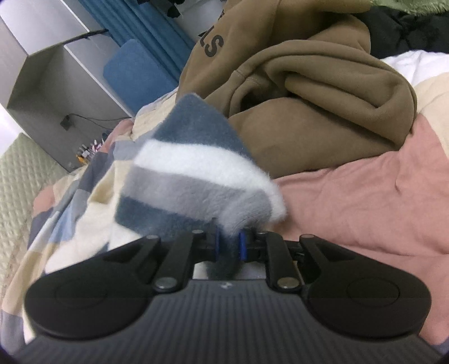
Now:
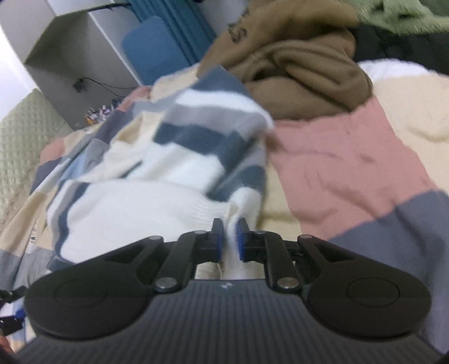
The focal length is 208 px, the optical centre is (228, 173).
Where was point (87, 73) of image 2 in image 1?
[72, 110]
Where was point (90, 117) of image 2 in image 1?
[83, 154]
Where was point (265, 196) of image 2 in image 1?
hidden
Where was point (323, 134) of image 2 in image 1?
[359, 196]
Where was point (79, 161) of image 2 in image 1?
[68, 214]
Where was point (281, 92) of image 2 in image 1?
[284, 125]
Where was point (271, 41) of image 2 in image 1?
[259, 47]
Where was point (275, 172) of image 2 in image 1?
hidden
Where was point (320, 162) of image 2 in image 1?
hidden
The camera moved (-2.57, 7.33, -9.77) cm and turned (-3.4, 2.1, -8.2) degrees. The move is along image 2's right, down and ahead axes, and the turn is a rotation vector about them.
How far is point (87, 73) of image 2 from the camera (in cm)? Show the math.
In image 1: (72, 110)
Lens distortion: too large to triangulate
Depth by eye ≈ 126.3 cm
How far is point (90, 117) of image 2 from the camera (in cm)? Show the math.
In image 1: (83, 154)
Lens distortion: too large to triangulate
Depth by eye ≈ 134.7 cm
